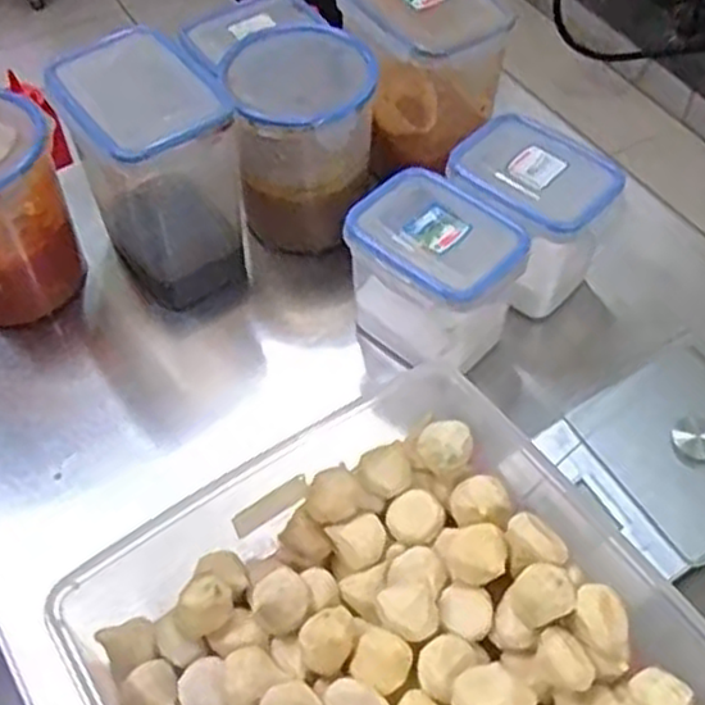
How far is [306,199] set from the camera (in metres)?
0.77

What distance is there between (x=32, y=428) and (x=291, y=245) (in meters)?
0.27

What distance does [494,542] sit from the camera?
52.4 cm

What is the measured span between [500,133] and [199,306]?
1.000 ft

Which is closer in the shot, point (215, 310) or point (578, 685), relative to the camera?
point (578, 685)

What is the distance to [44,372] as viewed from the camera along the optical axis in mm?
776

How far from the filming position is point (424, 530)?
55.4cm

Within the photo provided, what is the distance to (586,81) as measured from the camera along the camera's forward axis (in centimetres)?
209.9

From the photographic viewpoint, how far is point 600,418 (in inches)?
25.77

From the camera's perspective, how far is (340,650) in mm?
496

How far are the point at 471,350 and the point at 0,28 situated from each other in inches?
94.13

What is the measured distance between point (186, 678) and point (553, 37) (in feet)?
6.32

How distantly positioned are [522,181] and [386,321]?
15.5cm

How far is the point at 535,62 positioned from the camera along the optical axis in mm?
2124

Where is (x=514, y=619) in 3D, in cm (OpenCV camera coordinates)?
(9.2, 15.2, 50.4)

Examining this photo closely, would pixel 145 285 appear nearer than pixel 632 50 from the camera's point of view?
Yes

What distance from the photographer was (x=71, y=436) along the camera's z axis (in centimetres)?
71.9

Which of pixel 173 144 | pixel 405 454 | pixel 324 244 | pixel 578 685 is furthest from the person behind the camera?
pixel 324 244

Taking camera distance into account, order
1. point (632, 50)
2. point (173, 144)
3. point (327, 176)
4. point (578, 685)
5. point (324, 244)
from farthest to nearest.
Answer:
point (632, 50) → point (324, 244) → point (327, 176) → point (173, 144) → point (578, 685)

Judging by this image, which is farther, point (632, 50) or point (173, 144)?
point (632, 50)

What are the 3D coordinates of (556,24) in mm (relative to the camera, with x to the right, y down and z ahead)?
(488, -782, 2116)

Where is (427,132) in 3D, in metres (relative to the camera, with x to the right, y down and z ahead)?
(0.068, -0.200, 0.810)

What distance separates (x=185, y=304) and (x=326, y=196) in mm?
159
